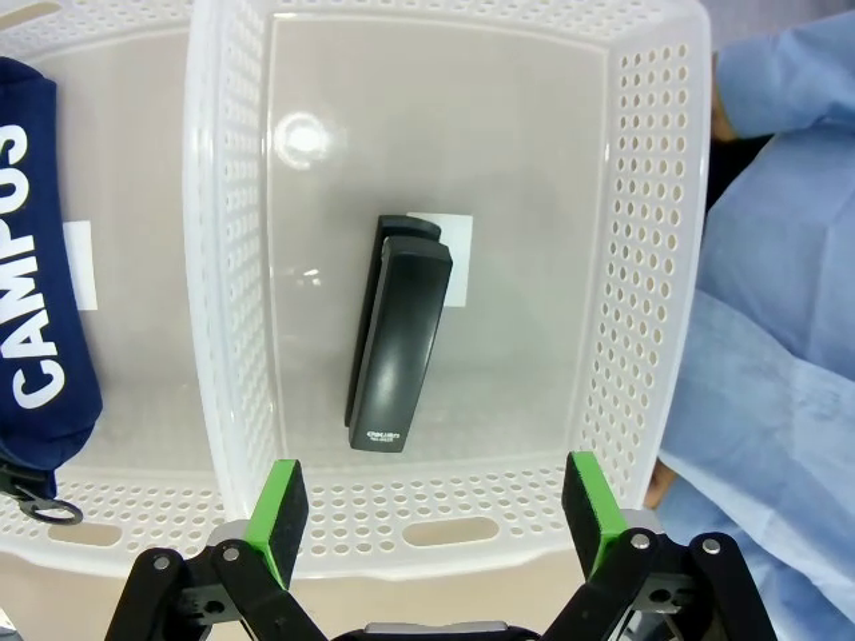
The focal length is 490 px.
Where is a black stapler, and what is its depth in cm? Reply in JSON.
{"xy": [398, 350], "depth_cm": 21.6}
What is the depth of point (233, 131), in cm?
16.9
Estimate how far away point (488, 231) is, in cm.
25.4
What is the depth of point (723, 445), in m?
0.32
